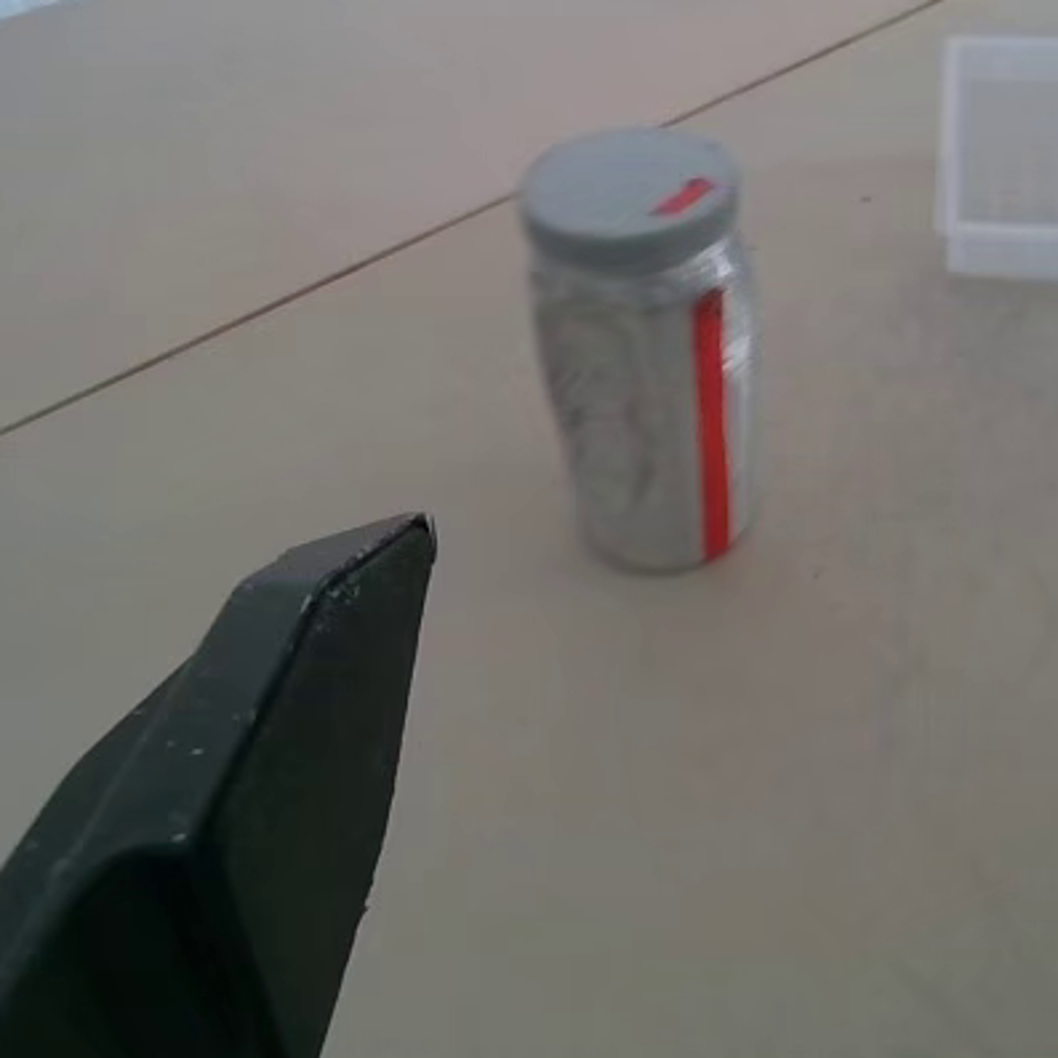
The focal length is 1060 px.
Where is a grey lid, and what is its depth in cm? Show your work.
Position in the image: (616, 198)
Endpoints: (521, 199), (736, 199)
Apparent span = 736 - 521 = 215 px
Real span ≈ 4.8 cm
Distance from the camera = focal length × real span / apparent span = 1060 × 4.8 / 215 = 23.7 cm
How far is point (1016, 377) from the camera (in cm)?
32.3
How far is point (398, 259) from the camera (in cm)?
39.8
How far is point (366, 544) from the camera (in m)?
0.088
